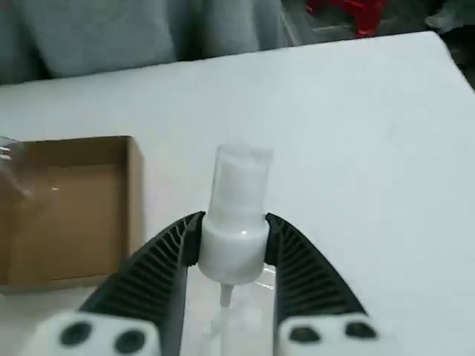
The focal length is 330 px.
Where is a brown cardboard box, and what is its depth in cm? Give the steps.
Pixel: (67, 237)
Opposite edges: (70, 139), (72, 285)
Apparent size = √((72 − 70)² + (285 − 139)²) = 146 px
Physical size ≈ 16.6 cm
Distance from the camera = focal length × physical size / apparent size = 330 × 16.6 / 146 = 37.5 cm
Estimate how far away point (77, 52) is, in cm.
45.1
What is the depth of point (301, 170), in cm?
44.3
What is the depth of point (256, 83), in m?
0.50
